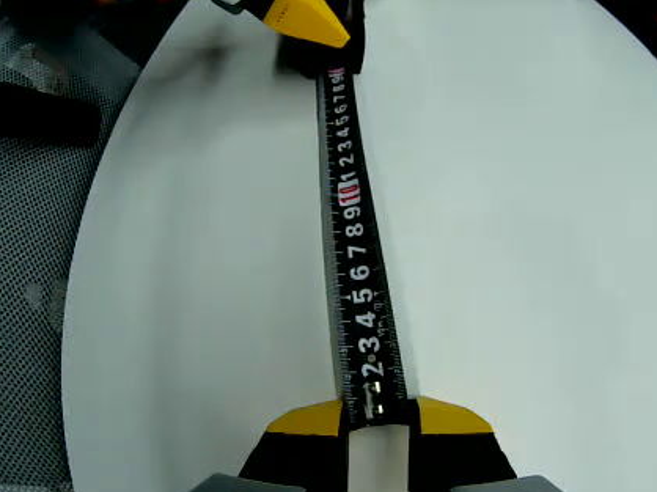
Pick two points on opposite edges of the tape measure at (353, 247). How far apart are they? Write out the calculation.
True span ≈ 2.1 cm
Opposite edges: (326, 252), (379, 243)
Span in pixels = √((379 − 326)² + (252 − 243)²) = 54 px
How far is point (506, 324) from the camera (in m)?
0.14
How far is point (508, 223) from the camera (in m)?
0.16
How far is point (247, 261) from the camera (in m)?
0.15
